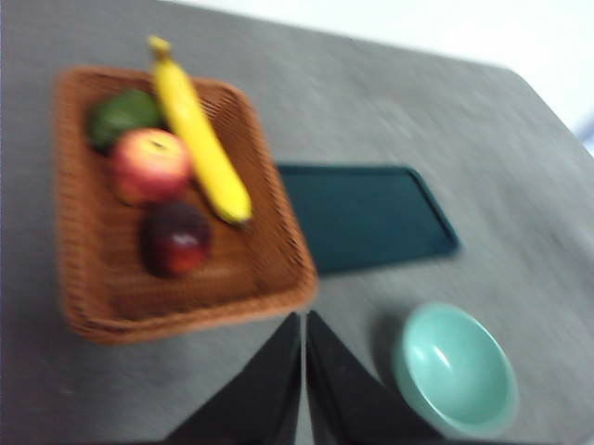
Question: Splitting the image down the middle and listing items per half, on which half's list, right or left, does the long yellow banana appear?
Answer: Left

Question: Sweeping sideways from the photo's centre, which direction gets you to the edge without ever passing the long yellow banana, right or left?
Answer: Right

